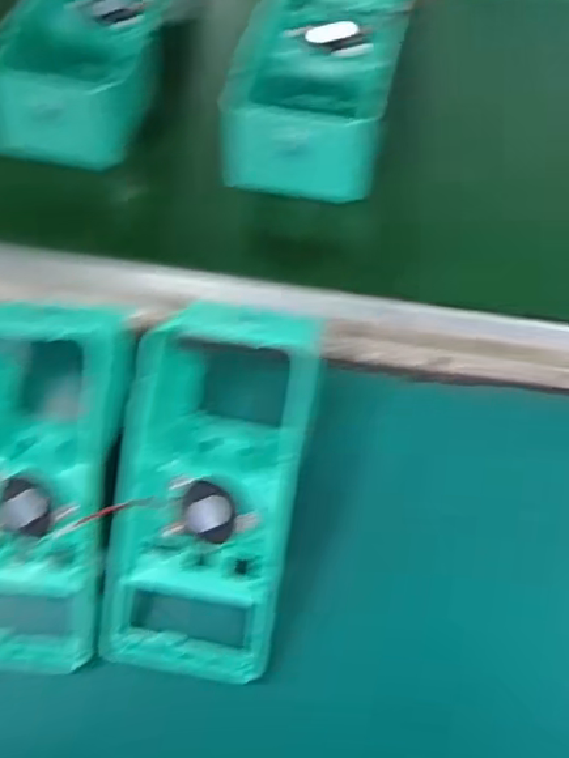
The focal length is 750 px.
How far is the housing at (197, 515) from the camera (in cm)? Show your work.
Edges: (243, 308), (173, 673)
Physical size: about 19.6 cm
Size in the image = sqrt((243 - 173)^2 + (673 - 308)^2) = 372 px
Distance = focal length * physical size / size in the image = 750 * 19.6 / 372 = 39.5 cm
